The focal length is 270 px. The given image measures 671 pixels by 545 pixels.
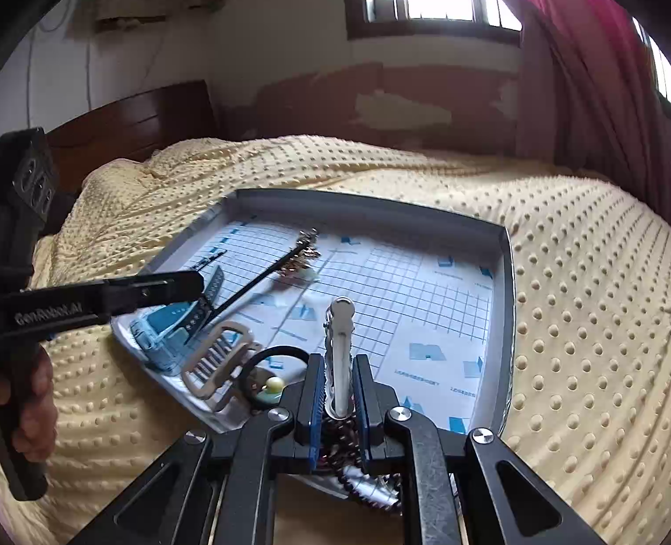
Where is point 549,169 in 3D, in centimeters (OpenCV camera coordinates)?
(61.2, -31.3, 55.7)

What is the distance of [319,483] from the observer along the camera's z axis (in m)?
0.102

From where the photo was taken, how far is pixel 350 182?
1.497 ft

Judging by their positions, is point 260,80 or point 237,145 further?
point 260,80

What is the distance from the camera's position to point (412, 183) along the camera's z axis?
17.31 inches

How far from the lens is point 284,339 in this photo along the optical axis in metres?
0.201

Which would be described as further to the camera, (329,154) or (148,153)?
(148,153)

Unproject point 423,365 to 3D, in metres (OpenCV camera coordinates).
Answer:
(0.060, 0.063, 0.171)

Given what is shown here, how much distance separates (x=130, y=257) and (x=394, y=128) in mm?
953

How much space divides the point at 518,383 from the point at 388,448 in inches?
5.54

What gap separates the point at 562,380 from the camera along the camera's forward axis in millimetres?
131

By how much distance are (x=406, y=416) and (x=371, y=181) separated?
0.438m

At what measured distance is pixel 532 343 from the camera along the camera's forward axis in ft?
0.534

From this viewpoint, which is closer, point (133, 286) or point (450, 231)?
point (133, 286)

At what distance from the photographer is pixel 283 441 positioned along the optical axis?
67mm

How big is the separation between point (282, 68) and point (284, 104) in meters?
0.185

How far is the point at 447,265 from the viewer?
9.36 inches
